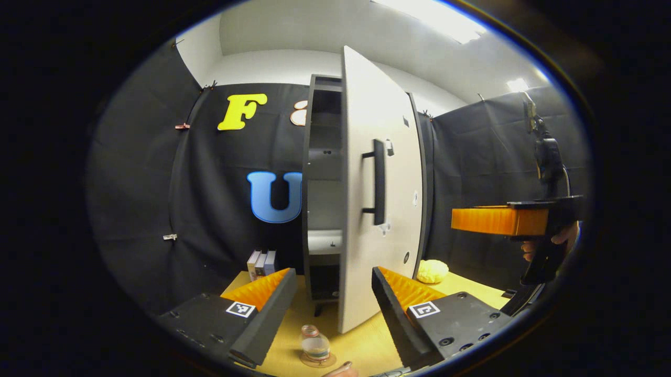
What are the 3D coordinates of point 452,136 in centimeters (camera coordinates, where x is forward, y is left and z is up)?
(108.2, -97.8, 51.3)

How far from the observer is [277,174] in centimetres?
84.2

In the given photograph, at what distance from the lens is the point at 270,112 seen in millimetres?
868

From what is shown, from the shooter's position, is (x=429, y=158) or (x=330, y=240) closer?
(x=330, y=240)

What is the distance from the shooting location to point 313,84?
0.441 metres

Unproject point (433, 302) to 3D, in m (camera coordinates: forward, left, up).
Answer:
(0.061, -0.055, -0.071)

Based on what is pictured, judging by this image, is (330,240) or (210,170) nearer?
(330,240)

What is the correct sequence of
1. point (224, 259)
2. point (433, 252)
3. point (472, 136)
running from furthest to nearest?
1. point (433, 252)
2. point (472, 136)
3. point (224, 259)

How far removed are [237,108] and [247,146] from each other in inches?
13.12

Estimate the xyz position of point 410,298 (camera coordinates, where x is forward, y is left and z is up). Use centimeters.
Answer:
(7.8, -4.8, -7.8)

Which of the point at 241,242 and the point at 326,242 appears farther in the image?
the point at 241,242

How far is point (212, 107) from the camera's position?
2.479ft

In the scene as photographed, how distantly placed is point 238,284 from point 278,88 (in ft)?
4.441

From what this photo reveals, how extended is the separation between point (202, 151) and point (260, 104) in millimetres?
488

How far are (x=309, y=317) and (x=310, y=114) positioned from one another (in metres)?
0.784

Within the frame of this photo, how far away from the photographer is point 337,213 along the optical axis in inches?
28.95

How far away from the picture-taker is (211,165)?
0.747 metres

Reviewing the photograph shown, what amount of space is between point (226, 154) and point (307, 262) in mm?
781

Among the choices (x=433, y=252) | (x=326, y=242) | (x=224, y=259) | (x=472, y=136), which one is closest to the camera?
(x=326, y=242)

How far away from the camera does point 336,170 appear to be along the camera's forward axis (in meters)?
0.740

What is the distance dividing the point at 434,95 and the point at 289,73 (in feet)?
5.493

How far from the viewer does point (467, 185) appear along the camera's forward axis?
94.2 centimetres

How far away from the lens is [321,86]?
474 mm
